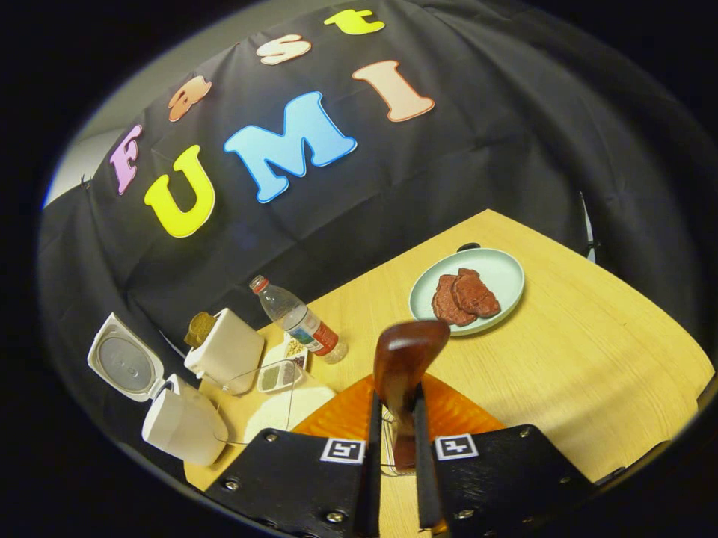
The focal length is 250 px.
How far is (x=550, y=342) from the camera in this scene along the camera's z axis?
20.8 cm

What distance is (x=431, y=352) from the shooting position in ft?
0.285

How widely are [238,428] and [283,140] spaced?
92.5 centimetres

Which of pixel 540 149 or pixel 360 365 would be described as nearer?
pixel 360 365

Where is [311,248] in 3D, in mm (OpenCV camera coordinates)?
(-164, -79, 806)

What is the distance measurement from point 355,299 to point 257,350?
338 millimetres

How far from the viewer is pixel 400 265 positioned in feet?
1.989

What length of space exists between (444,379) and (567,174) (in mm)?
694

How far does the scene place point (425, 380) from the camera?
12.2 cm

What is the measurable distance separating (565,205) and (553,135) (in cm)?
28.3

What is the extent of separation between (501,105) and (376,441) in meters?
0.894

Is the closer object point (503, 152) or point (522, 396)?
point (522, 396)

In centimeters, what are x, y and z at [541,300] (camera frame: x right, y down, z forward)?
(25.7, 5.0, 26.5)

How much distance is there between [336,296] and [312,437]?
608 mm

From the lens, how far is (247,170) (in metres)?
0.690

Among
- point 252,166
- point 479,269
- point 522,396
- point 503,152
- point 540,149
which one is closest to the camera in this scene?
point 522,396

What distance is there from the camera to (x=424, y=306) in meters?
0.405

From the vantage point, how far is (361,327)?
1.588ft

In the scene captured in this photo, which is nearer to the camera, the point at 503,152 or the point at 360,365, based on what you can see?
the point at 360,365

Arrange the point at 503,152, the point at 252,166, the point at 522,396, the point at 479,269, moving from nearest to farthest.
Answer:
the point at 522,396 → the point at 479,269 → the point at 503,152 → the point at 252,166

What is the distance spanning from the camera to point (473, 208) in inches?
27.99

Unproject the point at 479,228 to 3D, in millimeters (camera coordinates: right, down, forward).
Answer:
(293, -116, 525)

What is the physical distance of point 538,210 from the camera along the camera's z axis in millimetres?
612
